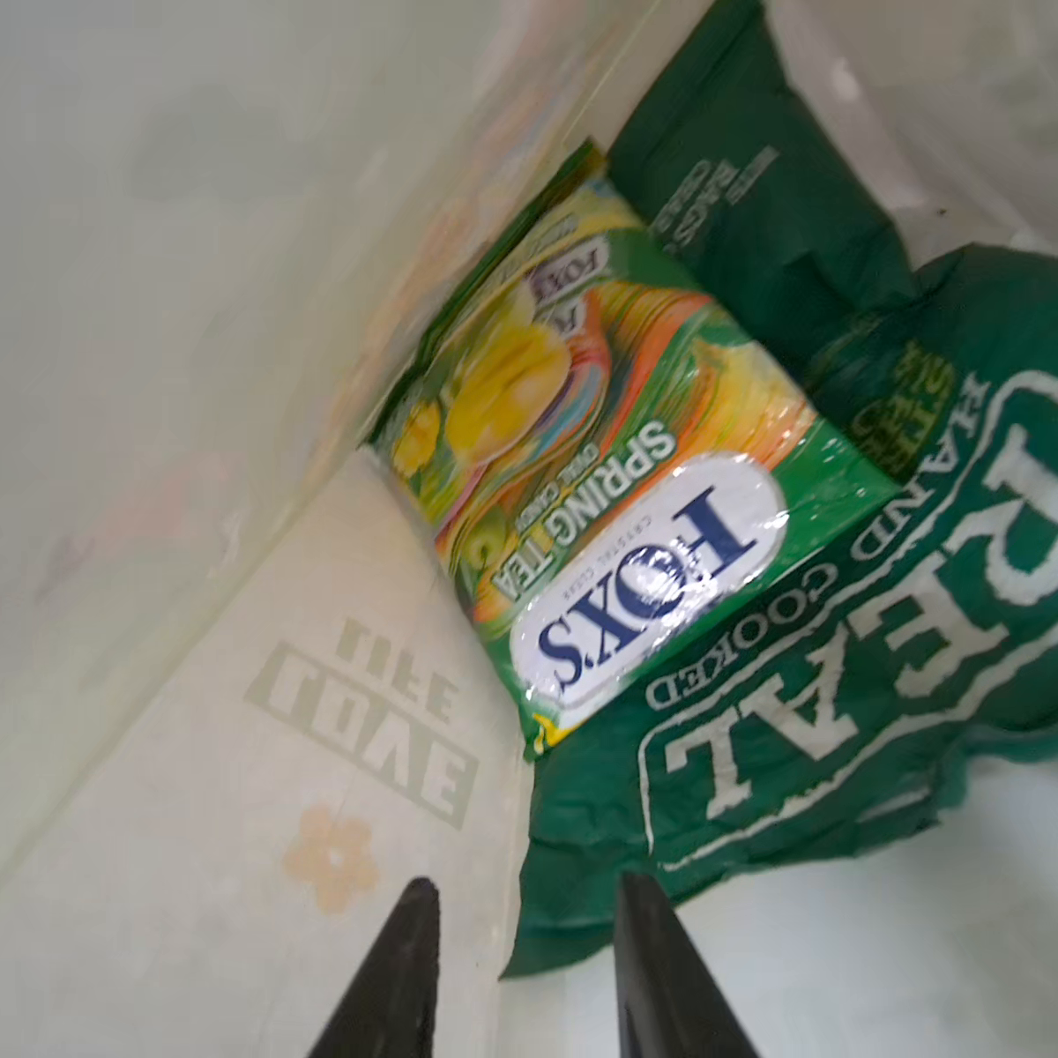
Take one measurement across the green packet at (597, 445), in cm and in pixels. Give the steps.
Real size ≈ 12.5 cm
Edge pixels: (449, 577), (735, 323)
Size in the image = √((735 − 449)² + (577 − 323)²) = 383 px
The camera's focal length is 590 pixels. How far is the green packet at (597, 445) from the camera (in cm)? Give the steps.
Depth = focal length × real size / size in the image = 590 × 12.5 / 383 = 19.3 cm
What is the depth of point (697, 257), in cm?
21.5
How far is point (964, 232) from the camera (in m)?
0.189
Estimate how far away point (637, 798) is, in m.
0.189
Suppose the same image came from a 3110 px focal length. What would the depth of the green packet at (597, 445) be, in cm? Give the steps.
Depth = focal length × real size / size in the image = 3110 × 12.5 / 383 = 101.5 cm
